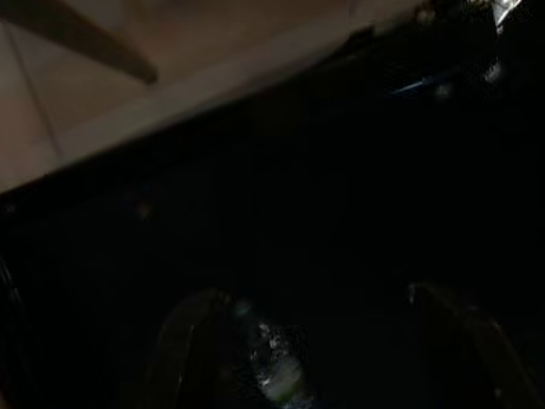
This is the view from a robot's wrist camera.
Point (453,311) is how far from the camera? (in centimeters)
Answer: Point (453,311) sits about 8.8 cm away.
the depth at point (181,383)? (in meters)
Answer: That's 0.072 m.
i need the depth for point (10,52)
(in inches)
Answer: Depth: 31.1 in.
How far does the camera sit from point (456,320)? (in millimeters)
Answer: 86 mm.
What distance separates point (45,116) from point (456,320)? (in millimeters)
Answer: 830 mm
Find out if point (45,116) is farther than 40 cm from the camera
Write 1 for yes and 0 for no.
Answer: 1
